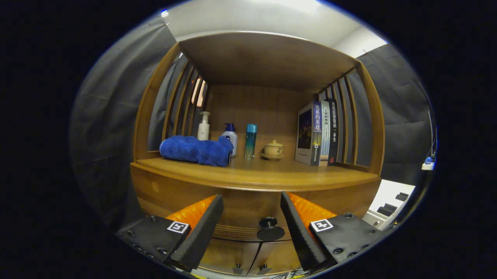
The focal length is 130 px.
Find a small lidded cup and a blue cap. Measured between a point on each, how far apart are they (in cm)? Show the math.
Small lidded cup: at (273, 150), depth ≈ 45.6 cm
Blue cap: at (230, 127), depth ≈ 47.0 cm
Gap in the image plane ≈ 18.9 cm
Depth gap = 47.0 - 45.6 = 1.4 cm
Straight-line distance = √(gap in the image plane² + depth gap²) = √(18.9² + 1.4²) = 19.0 cm
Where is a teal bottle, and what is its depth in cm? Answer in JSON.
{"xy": [251, 141], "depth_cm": 46.6}
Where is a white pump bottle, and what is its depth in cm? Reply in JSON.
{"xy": [203, 127], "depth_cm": 45.6}
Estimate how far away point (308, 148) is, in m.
0.41
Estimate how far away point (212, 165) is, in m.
0.26
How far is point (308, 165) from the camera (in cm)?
38.1
